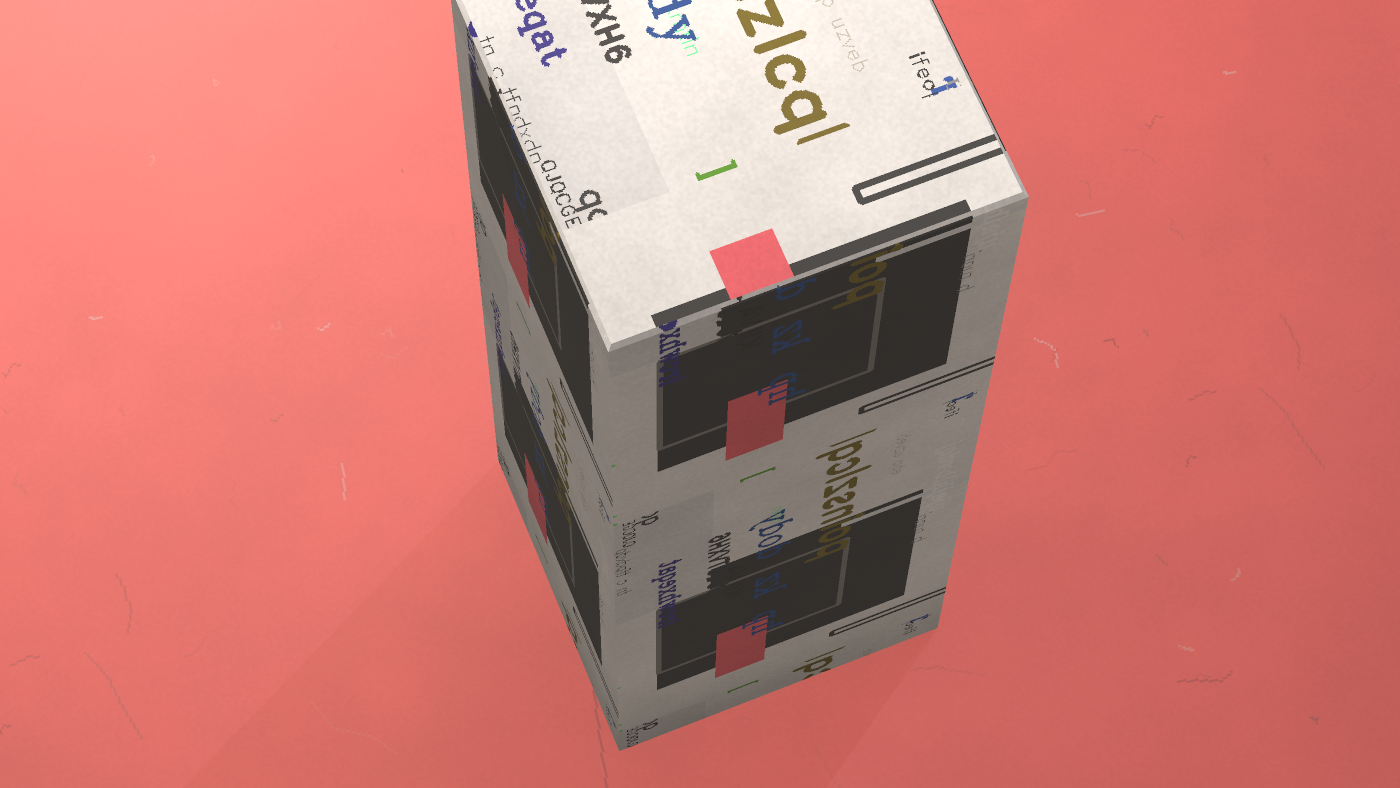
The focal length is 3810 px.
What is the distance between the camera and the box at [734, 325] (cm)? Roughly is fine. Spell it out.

Fifty-eight centimetres

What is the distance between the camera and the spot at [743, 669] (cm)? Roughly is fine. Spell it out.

Seventy-four centimetres

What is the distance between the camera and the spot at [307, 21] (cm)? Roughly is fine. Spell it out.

Eighty-two centimetres

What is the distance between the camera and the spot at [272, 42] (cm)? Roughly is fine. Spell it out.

Eighty-two centimetres

